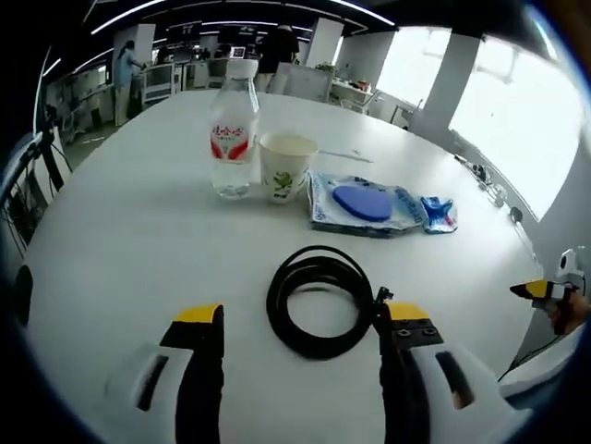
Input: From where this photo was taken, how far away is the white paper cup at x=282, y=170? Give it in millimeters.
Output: That's 218 millimeters.
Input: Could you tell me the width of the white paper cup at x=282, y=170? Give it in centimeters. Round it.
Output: Looks like 6 centimeters.
